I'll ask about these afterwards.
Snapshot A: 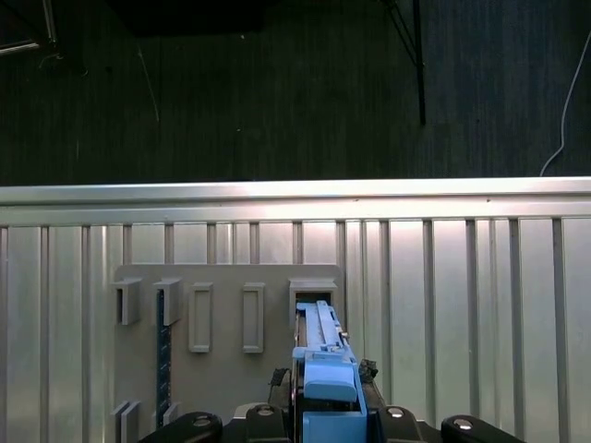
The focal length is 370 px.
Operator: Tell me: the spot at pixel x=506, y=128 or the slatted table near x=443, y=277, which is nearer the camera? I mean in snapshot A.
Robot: the slatted table near x=443, y=277
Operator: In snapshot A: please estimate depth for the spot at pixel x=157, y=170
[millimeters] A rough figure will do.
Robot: 1123 mm
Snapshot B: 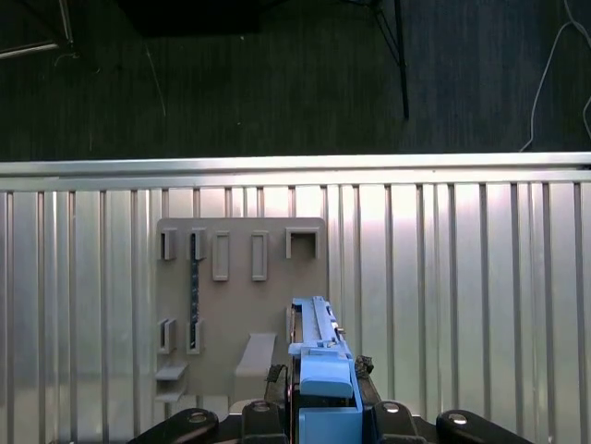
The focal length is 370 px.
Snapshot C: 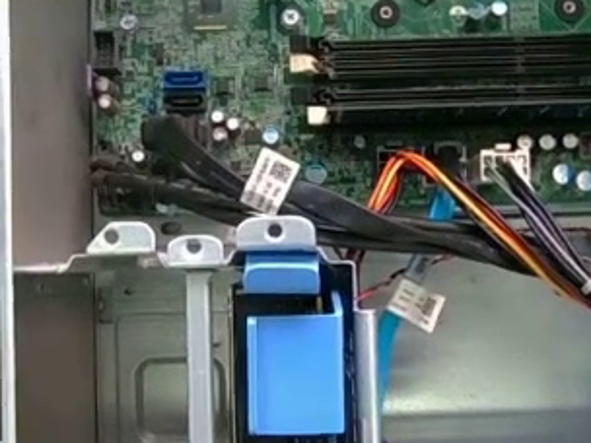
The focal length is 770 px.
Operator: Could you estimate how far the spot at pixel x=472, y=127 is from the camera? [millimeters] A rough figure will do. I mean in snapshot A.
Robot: 1085 mm
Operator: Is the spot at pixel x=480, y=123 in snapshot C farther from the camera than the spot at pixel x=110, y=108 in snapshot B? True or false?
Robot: false
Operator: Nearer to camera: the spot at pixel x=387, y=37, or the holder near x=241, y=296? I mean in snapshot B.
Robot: the holder near x=241, y=296
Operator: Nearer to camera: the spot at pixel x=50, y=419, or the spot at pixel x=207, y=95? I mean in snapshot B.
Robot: the spot at pixel x=50, y=419
